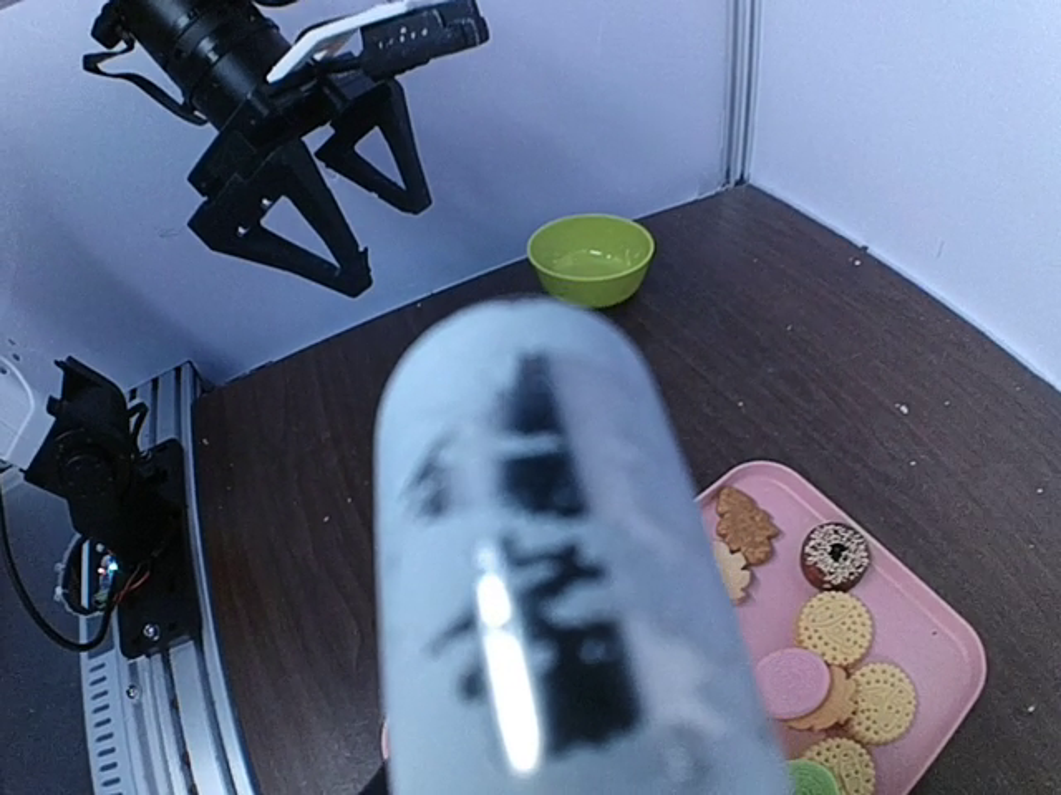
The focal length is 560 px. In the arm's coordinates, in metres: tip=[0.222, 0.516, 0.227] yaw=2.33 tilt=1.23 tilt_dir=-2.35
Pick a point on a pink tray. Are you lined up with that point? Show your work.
Pink tray: at (922, 636)
Spot straight below the gripper: below the image
Gap right in the image ≈ 0.209 m
Gap up in the image ≈ 0.059 m
Image right, in the arm's axes = (cos(yaw), sin(yaw)) = (cos(2.33), sin(2.33)) = (-0.688, 0.725)
Image up, in the arm's axes = (-sin(yaw), cos(yaw)) = (-0.725, -0.688)
Move = gap right × image right + gap up × image up = 0.209 × (-0.688, 0.725) + 0.059 × (-0.725, -0.688) = (-0.187, 0.111) m
New position = tip + move = (0.222, 0.516) + (-0.187, 0.111) = (0.035, 0.627) m
Distance to move = √((-0.187)² + 0.111²) = 0.217 m
Lined up (within 0.02 m)? 0.217 ≥ 0.02, so no
